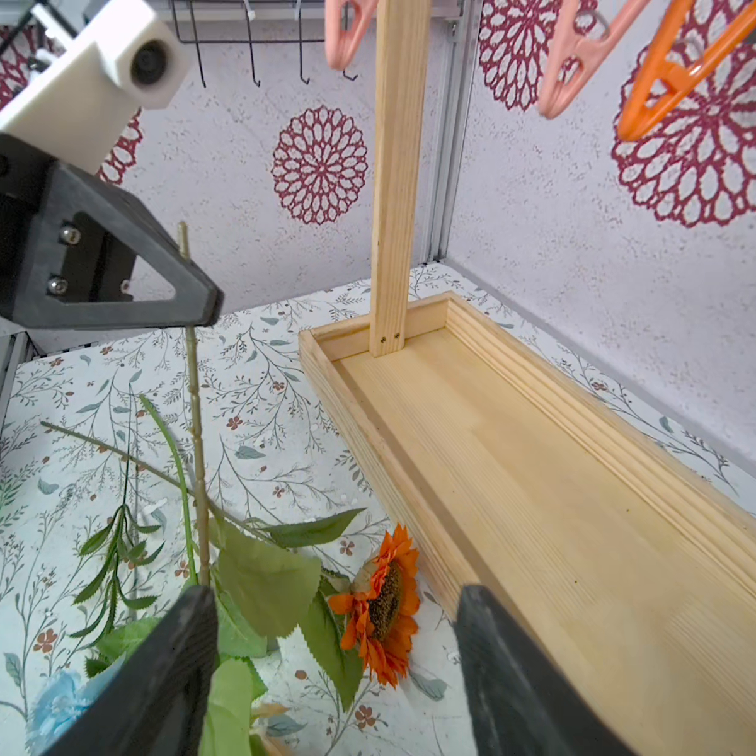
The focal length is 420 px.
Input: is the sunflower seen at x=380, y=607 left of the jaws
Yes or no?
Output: No.
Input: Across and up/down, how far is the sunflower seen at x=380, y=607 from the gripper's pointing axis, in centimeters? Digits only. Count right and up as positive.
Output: (2.8, -16.8)
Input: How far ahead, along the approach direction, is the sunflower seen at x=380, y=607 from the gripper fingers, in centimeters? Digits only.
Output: 12.3
